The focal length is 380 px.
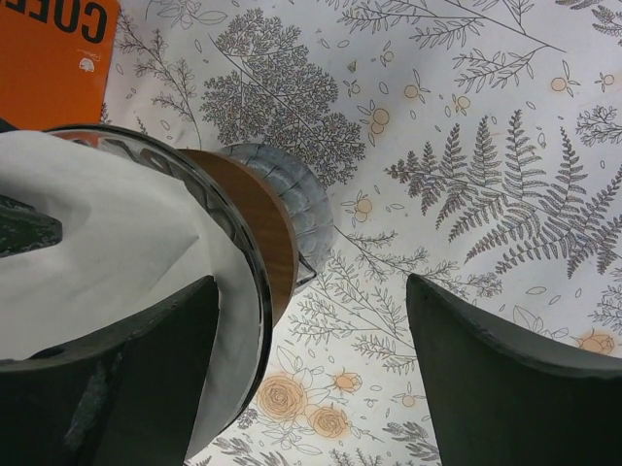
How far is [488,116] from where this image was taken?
0.789 feet

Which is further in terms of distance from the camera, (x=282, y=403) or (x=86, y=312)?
(x=282, y=403)

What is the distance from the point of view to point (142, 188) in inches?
4.61

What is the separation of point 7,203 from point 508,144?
0.257 m

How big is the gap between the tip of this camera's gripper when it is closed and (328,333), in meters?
0.145

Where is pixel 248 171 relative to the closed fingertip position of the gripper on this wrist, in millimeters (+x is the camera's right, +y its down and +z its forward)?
(-27, -48, 14)

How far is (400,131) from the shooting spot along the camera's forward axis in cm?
25.0

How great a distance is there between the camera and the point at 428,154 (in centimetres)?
25.0

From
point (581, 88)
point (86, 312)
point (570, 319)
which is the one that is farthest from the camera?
point (570, 319)

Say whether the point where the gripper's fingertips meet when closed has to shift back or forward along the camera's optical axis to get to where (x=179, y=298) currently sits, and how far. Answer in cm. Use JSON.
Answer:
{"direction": "back", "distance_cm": 3.3}

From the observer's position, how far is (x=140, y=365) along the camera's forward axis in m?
0.084

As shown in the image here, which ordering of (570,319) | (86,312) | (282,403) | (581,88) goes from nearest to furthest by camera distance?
1. (86,312)
2. (581,88)
3. (570,319)
4. (282,403)

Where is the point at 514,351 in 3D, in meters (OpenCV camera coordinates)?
(0.040, 0.023, 0.075)

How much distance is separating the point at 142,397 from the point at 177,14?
0.264 metres

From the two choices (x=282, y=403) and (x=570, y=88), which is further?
(x=282, y=403)

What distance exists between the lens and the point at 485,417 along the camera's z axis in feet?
0.267

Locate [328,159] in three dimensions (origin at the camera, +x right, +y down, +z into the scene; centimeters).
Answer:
(1.0, -5.3, 26.1)

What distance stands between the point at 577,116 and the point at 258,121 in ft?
0.670

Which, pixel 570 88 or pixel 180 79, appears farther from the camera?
pixel 180 79

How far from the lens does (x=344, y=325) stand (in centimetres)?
28.1

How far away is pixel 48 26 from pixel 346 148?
0.641ft

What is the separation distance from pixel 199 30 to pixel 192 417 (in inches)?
9.71

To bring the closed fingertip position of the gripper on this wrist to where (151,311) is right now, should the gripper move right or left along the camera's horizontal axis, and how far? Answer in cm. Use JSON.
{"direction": "left", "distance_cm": 4.4}

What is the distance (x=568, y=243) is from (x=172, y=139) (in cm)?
28.1

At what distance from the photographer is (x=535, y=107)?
0.772 ft

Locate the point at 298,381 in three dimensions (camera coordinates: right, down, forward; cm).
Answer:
(-1.2, 11.2, 29.5)

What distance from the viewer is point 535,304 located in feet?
0.842
